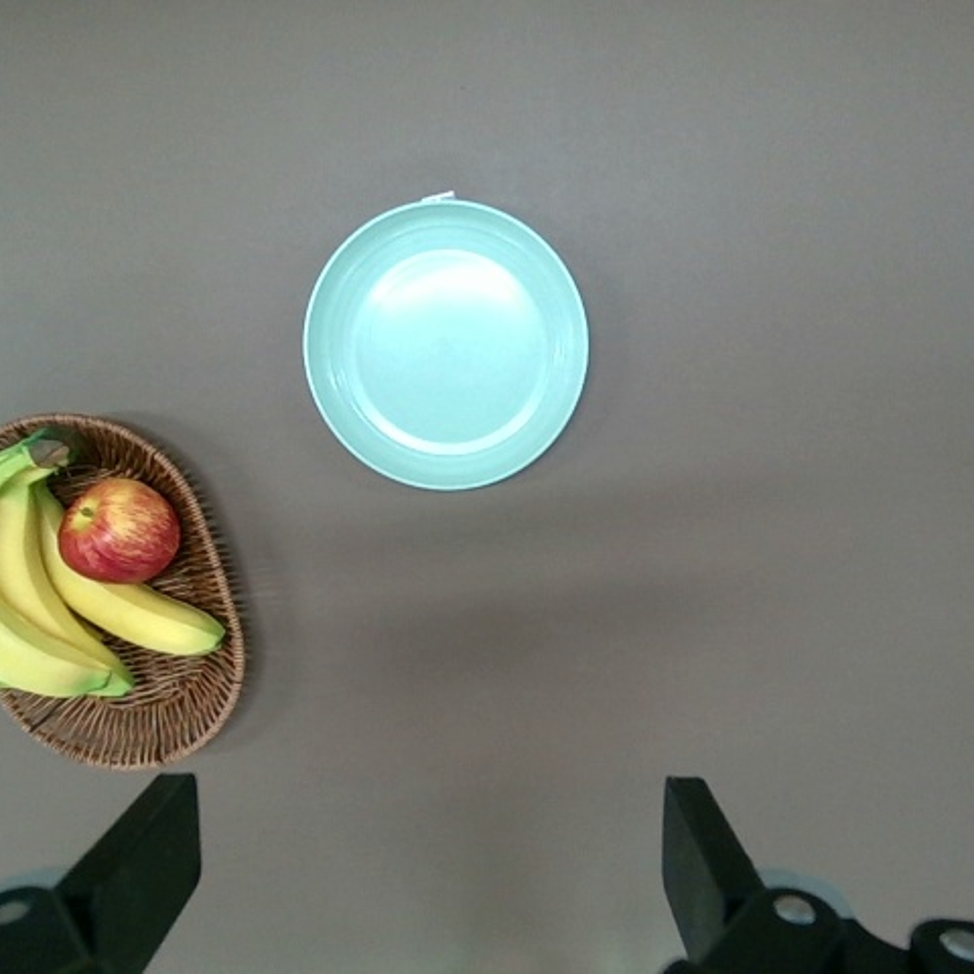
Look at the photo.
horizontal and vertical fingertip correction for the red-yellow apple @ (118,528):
Left: 23.8 cm, up: 0.7 cm.
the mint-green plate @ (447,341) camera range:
56.3 cm.
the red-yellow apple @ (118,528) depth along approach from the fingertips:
37.1 cm.
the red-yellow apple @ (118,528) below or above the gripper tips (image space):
Above.
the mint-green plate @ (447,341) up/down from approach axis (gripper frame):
Up: 13.7 cm.
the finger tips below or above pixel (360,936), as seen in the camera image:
Above.
